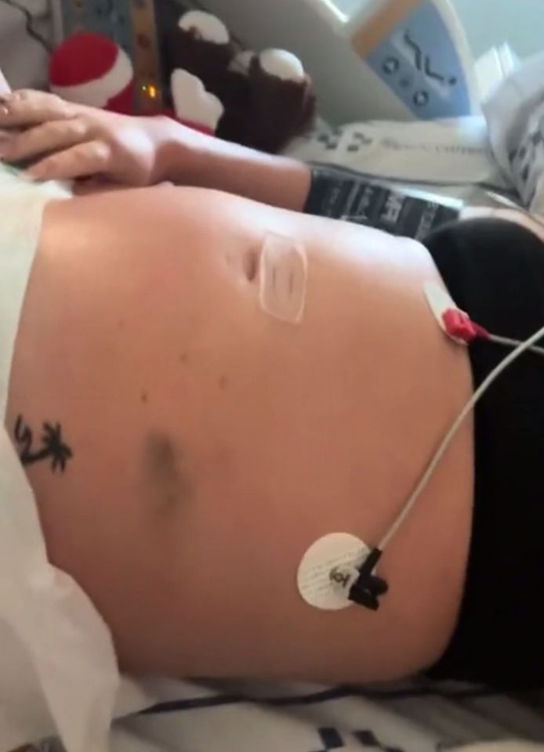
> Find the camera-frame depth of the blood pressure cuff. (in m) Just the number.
1.36
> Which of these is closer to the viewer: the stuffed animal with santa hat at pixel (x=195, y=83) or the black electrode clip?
black electrode clip
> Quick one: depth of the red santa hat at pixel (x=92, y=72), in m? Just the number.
1.42
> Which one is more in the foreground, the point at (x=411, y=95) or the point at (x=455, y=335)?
point at (x=455, y=335)
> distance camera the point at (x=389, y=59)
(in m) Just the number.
1.50
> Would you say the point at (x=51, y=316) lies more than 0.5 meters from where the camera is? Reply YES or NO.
YES.
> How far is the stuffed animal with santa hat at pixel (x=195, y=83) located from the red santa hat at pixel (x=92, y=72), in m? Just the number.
0.10
